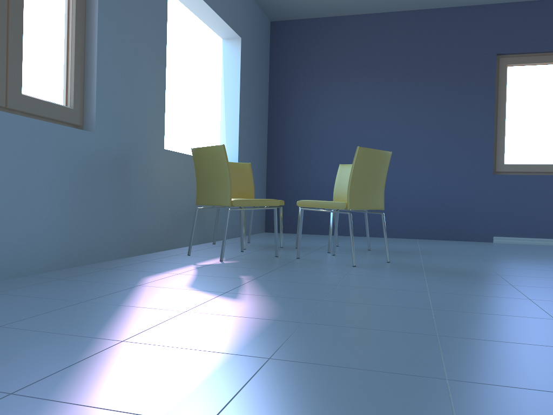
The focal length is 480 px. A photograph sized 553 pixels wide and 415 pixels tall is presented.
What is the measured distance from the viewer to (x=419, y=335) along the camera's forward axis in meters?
1.34

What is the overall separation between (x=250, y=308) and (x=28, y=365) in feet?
2.46

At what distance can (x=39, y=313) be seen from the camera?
148 cm

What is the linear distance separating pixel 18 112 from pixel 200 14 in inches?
94.6

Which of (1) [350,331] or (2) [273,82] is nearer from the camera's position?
(1) [350,331]

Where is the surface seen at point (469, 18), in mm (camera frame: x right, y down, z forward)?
(2042, -2008, 5080)

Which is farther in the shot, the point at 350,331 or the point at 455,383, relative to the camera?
the point at 350,331

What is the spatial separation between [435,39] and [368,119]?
1.10 metres

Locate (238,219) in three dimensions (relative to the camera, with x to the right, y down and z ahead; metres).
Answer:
(-0.38, 0.12, 4.80)

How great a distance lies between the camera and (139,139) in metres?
3.02

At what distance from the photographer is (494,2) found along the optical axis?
4.98m

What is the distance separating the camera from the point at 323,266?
2777 millimetres

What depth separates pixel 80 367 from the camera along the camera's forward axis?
1021 millimetres

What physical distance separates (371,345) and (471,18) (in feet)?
15.9

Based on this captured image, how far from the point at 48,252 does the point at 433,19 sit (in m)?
4.60

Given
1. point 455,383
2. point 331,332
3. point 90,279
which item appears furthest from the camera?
point 90,279

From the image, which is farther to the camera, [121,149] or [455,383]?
[121,149]

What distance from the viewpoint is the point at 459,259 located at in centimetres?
335

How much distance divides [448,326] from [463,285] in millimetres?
851

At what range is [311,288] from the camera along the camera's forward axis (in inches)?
80.5

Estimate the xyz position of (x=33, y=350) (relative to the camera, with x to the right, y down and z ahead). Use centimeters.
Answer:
(-57, 34, 112)

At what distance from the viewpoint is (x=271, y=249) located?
3640 mm

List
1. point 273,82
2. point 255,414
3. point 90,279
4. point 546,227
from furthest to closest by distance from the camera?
point 273,82 → point 546,227 → point 90,279 → point 255,414
